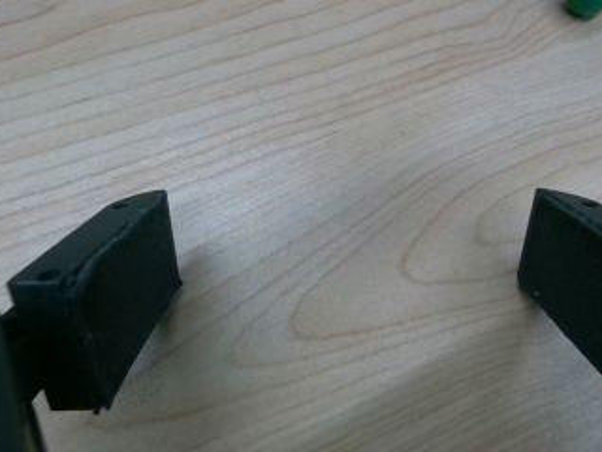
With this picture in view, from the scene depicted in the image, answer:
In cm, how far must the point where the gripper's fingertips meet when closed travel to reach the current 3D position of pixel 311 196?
1.0

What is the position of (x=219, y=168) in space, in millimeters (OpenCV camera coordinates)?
(-23, -16, 116)

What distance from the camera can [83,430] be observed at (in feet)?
0.291

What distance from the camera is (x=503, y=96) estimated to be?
12.4 centimetres

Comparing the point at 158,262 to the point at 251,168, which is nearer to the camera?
the point at 158,262

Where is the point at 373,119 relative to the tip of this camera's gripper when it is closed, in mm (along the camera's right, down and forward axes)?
(10, -27, 14)

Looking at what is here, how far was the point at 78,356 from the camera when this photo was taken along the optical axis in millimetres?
63

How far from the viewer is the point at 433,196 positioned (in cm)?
11.1

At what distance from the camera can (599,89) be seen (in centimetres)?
12.5

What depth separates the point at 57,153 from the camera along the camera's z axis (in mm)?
119

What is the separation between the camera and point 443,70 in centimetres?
12.9

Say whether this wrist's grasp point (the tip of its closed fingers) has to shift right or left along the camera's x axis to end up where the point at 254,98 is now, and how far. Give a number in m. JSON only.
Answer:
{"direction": "left", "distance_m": 0.025}

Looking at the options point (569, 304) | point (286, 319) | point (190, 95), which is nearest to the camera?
point (569, 304)

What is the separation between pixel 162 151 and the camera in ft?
0.389

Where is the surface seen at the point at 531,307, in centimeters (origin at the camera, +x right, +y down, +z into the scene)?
(5.7, 2.0, 9.7)

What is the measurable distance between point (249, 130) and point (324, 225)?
3.7 centimetres

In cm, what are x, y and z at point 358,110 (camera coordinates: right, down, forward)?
(1.7, -3.5, 12.3)

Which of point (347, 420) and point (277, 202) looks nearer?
point (347, 420)

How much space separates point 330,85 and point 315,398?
0.090 metres

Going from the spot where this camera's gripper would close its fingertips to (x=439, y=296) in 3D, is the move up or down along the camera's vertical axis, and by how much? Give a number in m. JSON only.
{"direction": "down", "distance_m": 0.022}

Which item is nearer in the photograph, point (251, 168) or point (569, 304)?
point (569, 304)

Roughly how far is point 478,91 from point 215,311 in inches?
4.03

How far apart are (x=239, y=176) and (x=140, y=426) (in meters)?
0.065

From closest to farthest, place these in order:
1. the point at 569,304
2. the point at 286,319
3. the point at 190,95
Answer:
the point at 569,304
the point at 286,319
the point at 190,95

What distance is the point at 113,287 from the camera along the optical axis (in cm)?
7.0

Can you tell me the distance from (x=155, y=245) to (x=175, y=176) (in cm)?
3.8

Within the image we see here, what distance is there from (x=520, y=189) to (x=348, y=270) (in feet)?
0.179
